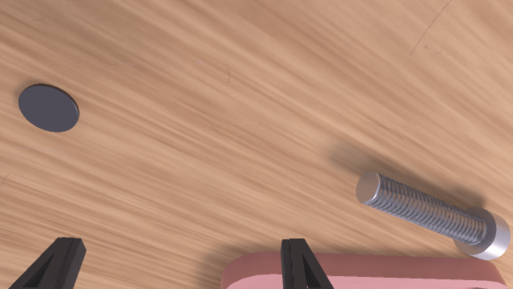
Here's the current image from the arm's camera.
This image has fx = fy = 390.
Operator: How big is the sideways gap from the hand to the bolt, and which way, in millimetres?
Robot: 110 right
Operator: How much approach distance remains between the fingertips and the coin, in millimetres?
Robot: 52
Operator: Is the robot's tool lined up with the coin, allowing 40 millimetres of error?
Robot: Nope.
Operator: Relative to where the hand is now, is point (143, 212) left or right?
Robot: left
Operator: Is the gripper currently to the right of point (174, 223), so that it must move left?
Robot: Yep.
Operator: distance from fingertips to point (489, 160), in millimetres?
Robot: 149
